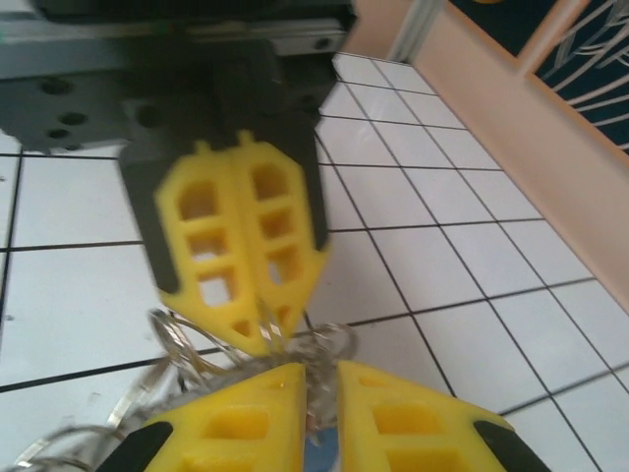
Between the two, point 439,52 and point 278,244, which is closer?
point 278,244

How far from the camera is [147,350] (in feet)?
0.834

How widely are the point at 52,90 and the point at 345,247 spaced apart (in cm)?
30.3

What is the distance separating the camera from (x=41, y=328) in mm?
241

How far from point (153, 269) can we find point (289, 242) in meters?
0.037

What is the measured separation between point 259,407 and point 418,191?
0.442 metres

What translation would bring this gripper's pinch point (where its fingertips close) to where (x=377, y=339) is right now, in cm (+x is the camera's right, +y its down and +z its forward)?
(5.0, 4.8, 22.7)

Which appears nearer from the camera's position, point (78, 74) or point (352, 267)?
point (78, 74)

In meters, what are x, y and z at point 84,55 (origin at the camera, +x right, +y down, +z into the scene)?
(-0.052, -0.041, 0.086)

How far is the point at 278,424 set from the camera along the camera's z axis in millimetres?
64

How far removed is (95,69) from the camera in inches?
3.44

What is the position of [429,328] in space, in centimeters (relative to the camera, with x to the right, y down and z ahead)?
(10.3, 7.9, 34.5)

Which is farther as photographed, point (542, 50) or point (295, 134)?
point (542, 50)

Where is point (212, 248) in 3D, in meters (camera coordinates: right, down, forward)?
(-0.029, 0.002, 0.110)

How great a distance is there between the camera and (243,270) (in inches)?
4.18

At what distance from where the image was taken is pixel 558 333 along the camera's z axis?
39.5 cm

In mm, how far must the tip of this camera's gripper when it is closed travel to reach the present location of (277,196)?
54

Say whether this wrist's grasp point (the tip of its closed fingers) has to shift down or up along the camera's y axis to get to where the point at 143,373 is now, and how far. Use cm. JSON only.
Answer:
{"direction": "down", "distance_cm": 5.0}

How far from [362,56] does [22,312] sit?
660mm

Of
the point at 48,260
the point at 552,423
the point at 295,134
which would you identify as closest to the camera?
the point at 295,134

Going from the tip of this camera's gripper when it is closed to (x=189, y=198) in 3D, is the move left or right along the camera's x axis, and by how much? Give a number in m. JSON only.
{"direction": "left", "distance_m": 0.035}

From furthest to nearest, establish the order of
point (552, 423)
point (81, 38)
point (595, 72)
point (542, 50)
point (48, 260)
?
point (542, 50) → point (595, 72) → point (552, 423) → point (48, 260) → point (81, 38)

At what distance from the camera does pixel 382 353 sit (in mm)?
313

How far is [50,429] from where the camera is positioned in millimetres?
211

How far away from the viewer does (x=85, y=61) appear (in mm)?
86

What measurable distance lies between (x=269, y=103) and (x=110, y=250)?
241 millimetres

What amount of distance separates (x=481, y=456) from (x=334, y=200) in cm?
36.9
